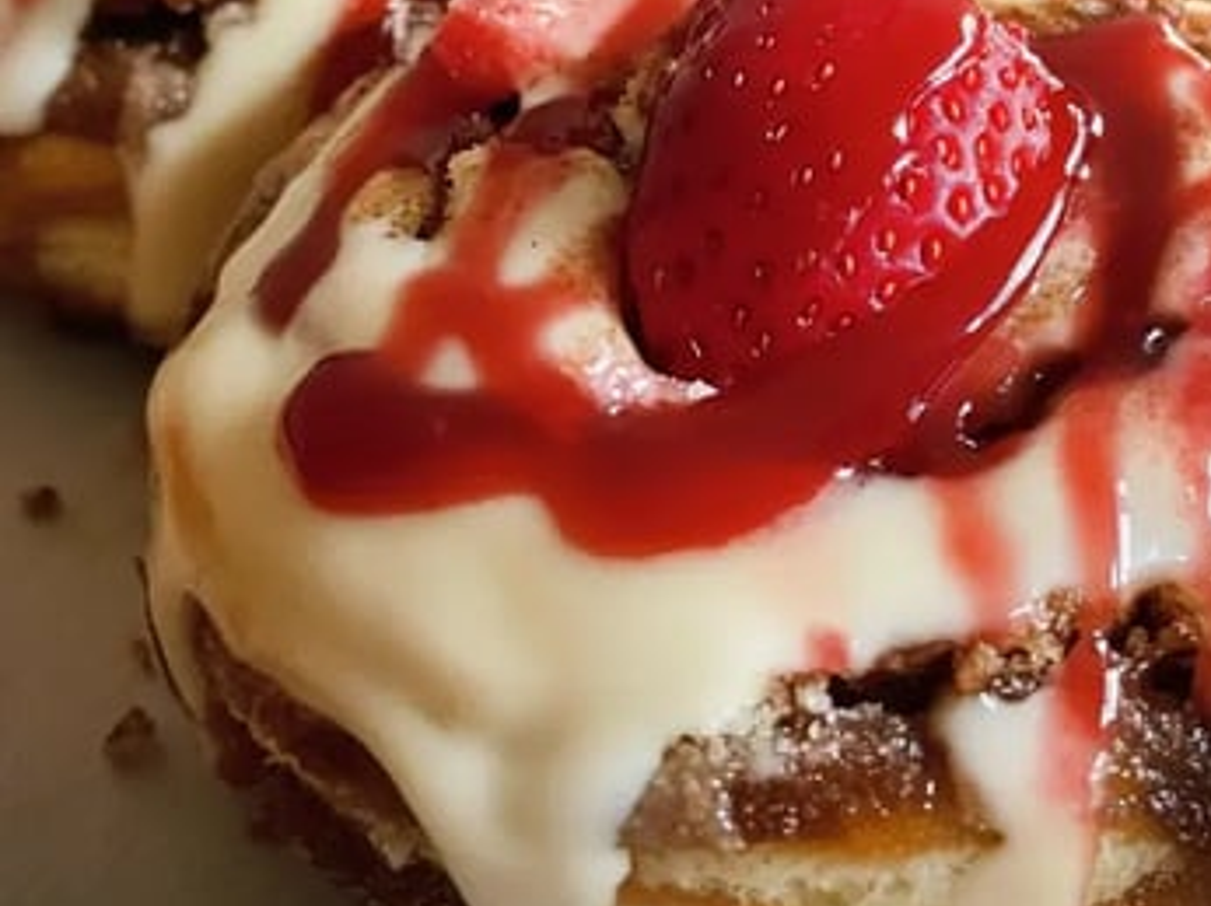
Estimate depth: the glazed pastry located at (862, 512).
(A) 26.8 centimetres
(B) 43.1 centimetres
A
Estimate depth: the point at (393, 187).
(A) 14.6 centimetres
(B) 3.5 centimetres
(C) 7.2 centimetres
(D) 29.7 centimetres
D
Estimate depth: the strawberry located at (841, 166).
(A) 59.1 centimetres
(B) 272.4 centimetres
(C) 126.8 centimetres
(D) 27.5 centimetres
D
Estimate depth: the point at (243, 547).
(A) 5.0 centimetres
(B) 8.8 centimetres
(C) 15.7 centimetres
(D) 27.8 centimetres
D
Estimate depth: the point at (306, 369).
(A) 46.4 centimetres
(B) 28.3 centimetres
B
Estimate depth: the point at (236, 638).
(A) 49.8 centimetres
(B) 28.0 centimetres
B
